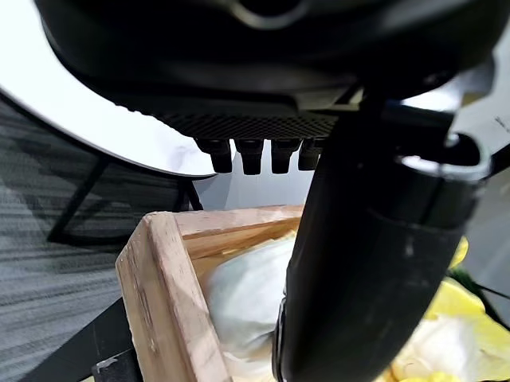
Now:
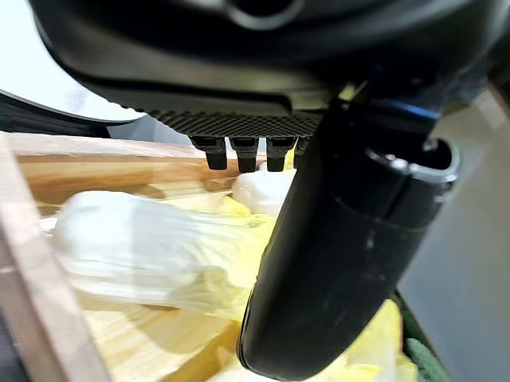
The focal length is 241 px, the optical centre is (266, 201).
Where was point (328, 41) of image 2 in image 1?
on the gripper
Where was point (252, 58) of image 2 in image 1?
on the gripper
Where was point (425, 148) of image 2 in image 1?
on the gripper
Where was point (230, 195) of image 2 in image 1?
hidden
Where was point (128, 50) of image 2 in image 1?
on the gripper
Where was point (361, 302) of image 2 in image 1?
on the gripper
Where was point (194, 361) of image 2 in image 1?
out of view
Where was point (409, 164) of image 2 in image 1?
on the gripper
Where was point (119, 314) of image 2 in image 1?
out of view
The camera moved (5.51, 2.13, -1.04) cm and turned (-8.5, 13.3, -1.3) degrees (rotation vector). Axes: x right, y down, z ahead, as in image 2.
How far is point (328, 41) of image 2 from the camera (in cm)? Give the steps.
Match in image 1: it moves with the camera, so can't triangulate
Depth by eye ≈ 4.2 cm
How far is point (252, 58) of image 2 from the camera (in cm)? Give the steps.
Match in image 1: it moves with the camera, so can't triangulate
Depth by eye ≈ 4.5 cm
